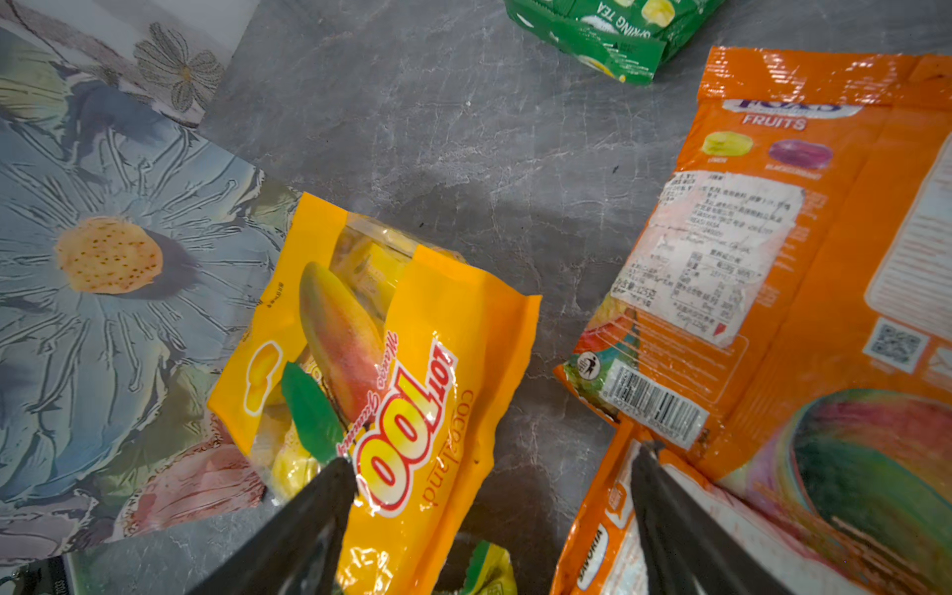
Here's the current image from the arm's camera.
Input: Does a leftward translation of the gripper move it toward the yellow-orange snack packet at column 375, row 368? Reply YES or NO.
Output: YES
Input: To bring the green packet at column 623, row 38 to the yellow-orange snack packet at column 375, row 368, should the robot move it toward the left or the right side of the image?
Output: left
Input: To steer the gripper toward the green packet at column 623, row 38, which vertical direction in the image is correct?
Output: up
